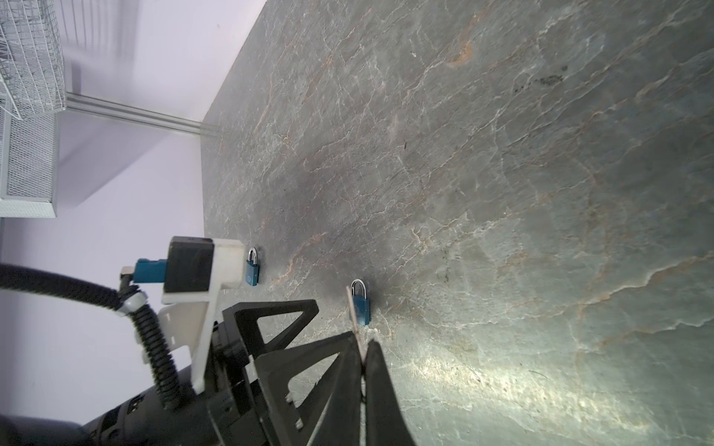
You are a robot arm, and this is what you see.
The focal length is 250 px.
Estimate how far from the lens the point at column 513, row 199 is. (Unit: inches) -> 6.6 in
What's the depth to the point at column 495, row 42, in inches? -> 7.0 in
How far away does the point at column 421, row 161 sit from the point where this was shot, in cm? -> 21.8 cm
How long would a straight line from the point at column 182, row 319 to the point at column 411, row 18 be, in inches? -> 11.4 in
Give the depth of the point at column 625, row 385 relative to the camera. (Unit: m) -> 0.131 m
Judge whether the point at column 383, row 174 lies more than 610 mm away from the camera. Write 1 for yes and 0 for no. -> 0
